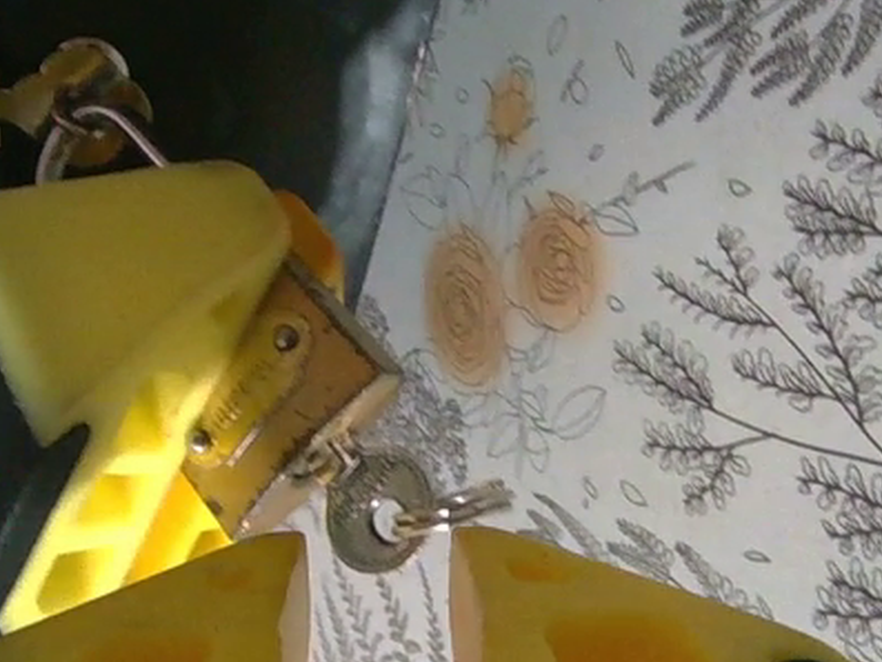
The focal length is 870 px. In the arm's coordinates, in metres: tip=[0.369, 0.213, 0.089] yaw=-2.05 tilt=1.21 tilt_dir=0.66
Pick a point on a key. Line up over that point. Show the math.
Key: pixel (403, 514)
Where the gripper would land: (865, 475)
Gap right in the picture ≈ -0.006 m
Gap up in the picture ≈ 0.003 m
Picture right, in the arm's axes = (cos(yaw), sin(yaw)) = (cos(-2.05), sin(-2.05)) = (-0.461, -0.887)
Picture up, in the arm's axes = (-sin(yaw), cos(yaw)) = (0.887, -0.461)
Move = gap right × picture right + gap up × picture up = -0.006 × (-0.461, -0.887) + 0.003 × (0.887, -0.461) = (0.005, 0.004) m
Goal = tip + move = (0.369, 0.213) + (0.005, 0.004) = (0.374, 0.217) m
Length of the move = √(0.005² + 0.004²) = 0.006 m
Lined up to begin with (within 0.02 m)? 0.006 < 0.02, so yes
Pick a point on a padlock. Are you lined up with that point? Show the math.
Padlock: pixel (285, 387)
Where the gripper would land: (865, 475)
Gap right in the picture ≈ -0.016 m
Gap up in the picture ≈ 0.018 m
Picture right, in the arm's axes = (cos(yaw), sin(yaw)) = (cos(-2.05), sin(-2.05)) = (-0.461, -0.887)
Picture up, in the arm's axes = (-sin(yaw), cos(yaw)) = (0.887, -0.461)
Move = gap right × picture right + gap up × picture up = -0.016 × (-0.461, -0.887) + 0.018 × (0.887, -0.461) = (0.023, 0.006) m
Goal = tip + move = (0.369, 0.213) + (0.023, 0.006) = (0.392, 0.219) m
Length of the move = √(0.023² + 0.006²) = 0.024 m
Lined up (within 0.02 m)? 0.024 ≥ 0.02, so no
